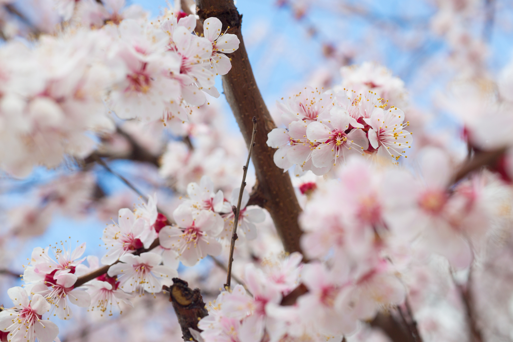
**Question:** At what distance from the camera does the thin twig near (x=238, y=207) appear?
1: 21.9 centimeters
2: 5.6 centimeters
3: 11.1 centimeters
4: 43.4 centimeters
**Answer:** 1

**Question:** How far is the flower cluster near (x=337, y=130) from me, looking through this camera?
1: 10.4 centimeters
2: 39.6 centimeters
3: 5.4 centimeters
4: 20.3 centimeters
**Answer:** 4

**Question:** Measure longest side of the thin twig near (x=238, y=207).
1: 9.0 centimeters
2: 5.9 centimeters
**Answer:** 1

